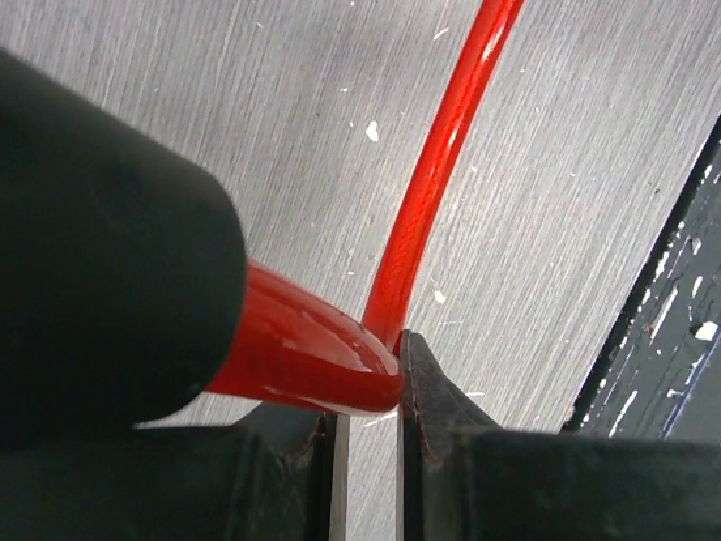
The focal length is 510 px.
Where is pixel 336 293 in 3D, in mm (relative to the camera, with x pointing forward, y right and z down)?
(311, -14, 14)

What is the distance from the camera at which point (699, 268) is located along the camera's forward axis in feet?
1.056

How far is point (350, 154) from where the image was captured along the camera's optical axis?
0.295m

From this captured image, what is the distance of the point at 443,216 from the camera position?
1.003 ft

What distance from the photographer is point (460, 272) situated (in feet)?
1.029

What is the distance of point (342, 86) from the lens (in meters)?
0.287

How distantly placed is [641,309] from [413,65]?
21.1 cm

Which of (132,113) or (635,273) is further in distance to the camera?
(635,273)

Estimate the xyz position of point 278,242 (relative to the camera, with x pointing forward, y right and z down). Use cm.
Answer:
(30.3, -4.8, -1.6)

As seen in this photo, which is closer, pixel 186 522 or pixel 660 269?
pixel 186 522

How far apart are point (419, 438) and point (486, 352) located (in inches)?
10.44

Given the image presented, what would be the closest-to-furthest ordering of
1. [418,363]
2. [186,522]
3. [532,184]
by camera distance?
1. [186,522]
2. [418,363]
3. [532,184]

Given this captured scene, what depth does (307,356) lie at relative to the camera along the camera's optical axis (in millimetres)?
69

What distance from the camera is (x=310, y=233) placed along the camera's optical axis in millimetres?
303

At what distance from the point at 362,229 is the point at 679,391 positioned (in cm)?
24.4

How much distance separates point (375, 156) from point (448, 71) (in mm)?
62

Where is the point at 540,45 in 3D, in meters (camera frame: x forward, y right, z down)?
(0.289, 0.102, -0.128)

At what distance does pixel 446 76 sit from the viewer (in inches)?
11.39

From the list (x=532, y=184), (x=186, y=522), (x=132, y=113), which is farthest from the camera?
(x=532, y=184)

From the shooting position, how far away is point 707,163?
309 mm

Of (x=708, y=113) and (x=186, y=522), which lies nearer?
(x=186, y=522)

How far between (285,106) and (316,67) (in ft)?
0.090
